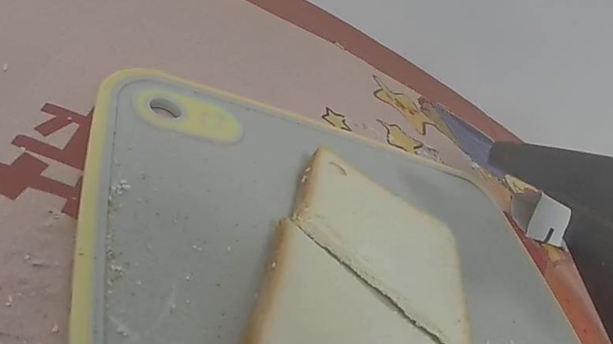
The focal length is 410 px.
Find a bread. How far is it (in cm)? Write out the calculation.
Position in the image: (397, 247)
Edges: (304, 171), (465, 302)
Size in the image = sqrt((465 - 304)^2 + (302 - 171)^2) = 208 px
Actual size ≈ 8.3 cm
Distance = focal length * actual size / size in the image = 410 * 8.3 / 208 = 16.4 cm
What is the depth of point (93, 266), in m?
0.102
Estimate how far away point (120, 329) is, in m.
0.095
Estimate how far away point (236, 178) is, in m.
0.153
